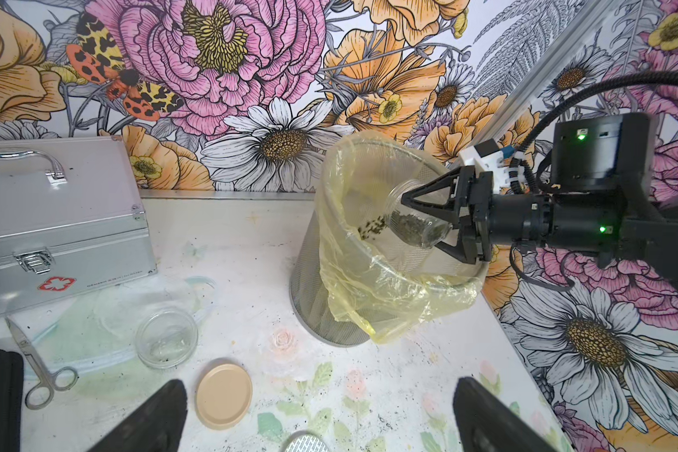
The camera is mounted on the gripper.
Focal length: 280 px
**Question:** the tan lid, width
Give it in millimeters. Roughly is fine.
**Answer:** Roughly 79 mm.

**Question:** What's the camera depth reading for the silver metal case in millimeters? Roughly is fine.
**Answer:** Roughly 325 mm.

